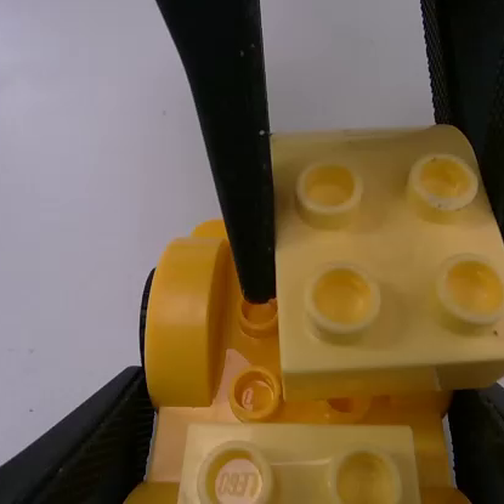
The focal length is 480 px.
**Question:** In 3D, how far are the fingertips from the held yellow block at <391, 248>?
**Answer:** It's 1.8 inches.

